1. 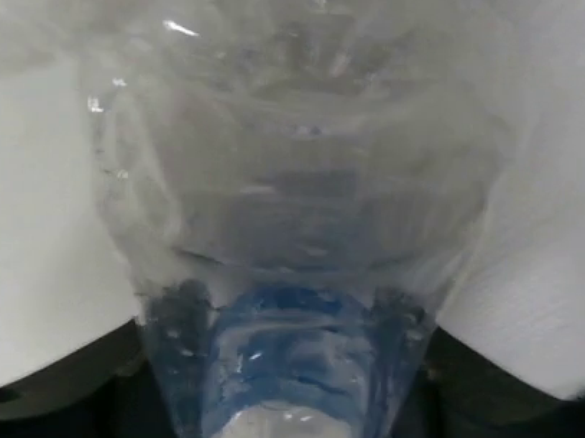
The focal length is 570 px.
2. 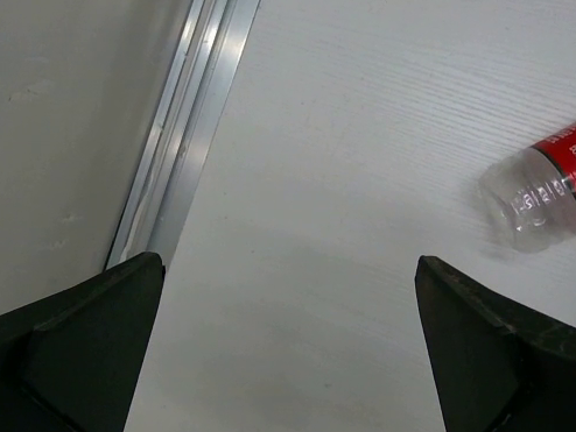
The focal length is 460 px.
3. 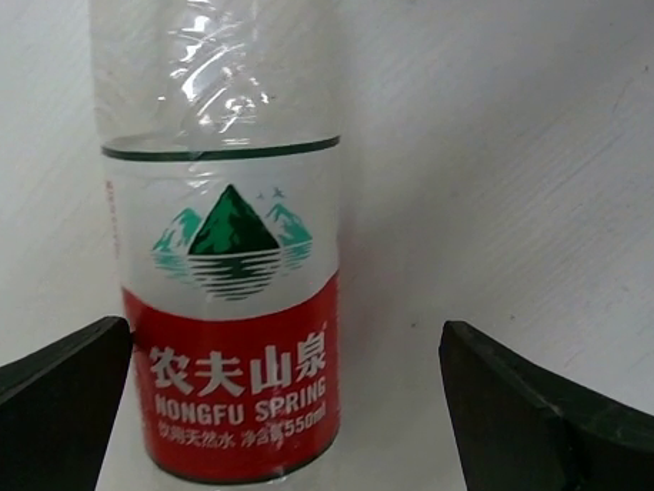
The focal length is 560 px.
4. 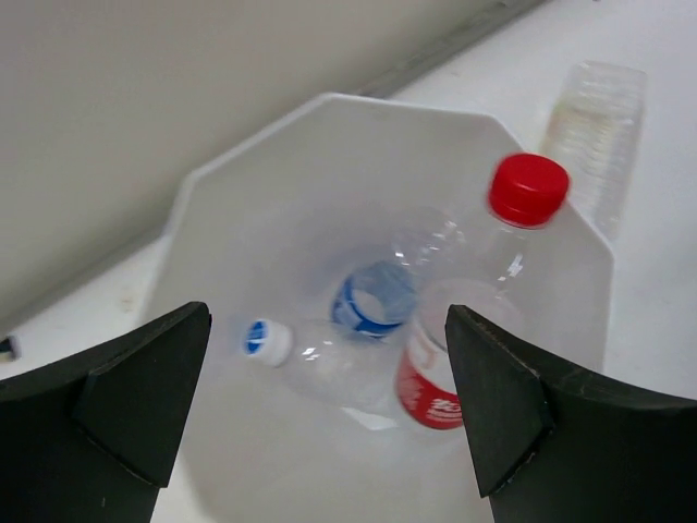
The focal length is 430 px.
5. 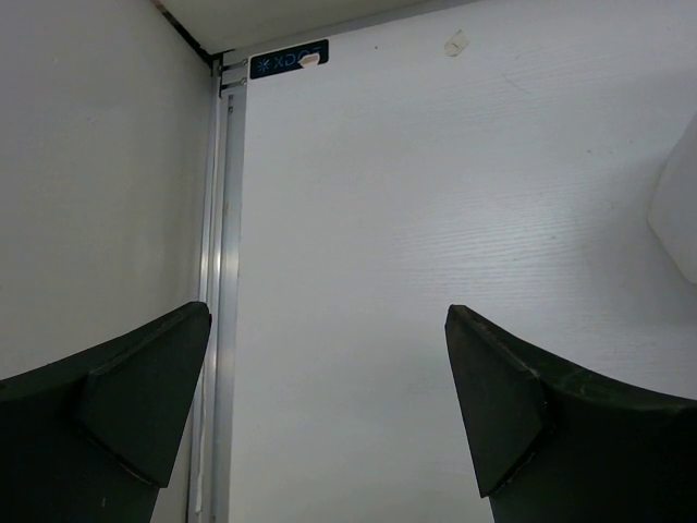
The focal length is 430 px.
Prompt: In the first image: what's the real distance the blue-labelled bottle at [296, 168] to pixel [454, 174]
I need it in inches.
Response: 1.5

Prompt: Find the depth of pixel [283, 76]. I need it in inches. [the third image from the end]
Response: 7.0

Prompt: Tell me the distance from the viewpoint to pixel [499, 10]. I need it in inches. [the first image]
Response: 4.3

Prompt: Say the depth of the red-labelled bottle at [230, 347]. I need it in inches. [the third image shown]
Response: 5.3

